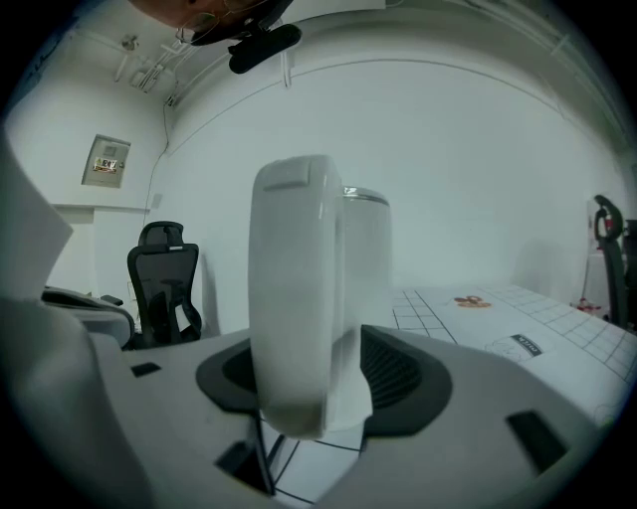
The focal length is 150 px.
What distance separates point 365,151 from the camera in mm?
583

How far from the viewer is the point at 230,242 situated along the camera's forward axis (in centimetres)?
82.8

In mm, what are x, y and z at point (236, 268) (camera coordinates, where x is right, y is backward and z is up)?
(-494, -829, -98)

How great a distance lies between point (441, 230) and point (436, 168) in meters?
0.27

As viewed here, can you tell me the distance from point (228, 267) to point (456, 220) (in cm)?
122.6

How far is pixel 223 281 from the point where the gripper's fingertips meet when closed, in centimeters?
98.7

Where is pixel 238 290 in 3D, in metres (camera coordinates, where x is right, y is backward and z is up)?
(-0.491, -0.836, -0.234)

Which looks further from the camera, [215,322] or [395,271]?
[215,322]

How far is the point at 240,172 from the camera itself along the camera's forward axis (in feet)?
2.55

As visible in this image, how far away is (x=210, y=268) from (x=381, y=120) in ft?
4.35

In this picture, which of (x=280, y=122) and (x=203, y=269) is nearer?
(x=280, y=122)

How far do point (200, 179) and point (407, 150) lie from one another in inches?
52.66

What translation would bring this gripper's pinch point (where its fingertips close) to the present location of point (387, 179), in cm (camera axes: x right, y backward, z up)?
(30.3, -46.5, 36.8)

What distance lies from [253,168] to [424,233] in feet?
3.06

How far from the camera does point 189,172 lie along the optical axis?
933mm

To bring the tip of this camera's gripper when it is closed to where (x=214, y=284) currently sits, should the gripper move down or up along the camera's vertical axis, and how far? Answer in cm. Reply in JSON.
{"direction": "down", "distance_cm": 16.8}

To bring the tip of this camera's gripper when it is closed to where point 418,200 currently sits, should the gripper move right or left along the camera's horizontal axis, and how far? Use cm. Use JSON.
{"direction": "right", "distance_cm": 42.7}

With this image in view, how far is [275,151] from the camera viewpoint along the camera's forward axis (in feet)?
2.31

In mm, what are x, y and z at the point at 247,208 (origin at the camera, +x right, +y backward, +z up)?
(-398, -771, 248)

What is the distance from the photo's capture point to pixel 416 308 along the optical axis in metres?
0.42

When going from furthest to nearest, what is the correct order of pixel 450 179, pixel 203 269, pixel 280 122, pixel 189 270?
1. pixel 203 269
2. pixel 189 270
3. pixel 280 122
4. pixel 450 179

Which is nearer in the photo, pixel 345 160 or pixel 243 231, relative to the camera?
pixel 345 160

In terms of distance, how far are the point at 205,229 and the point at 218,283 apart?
0.39 m

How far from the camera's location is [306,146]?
2.152ft

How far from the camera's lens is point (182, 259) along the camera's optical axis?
2.346 ft

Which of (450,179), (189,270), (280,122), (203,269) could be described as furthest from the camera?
(203,269)

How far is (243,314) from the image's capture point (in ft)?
2.73
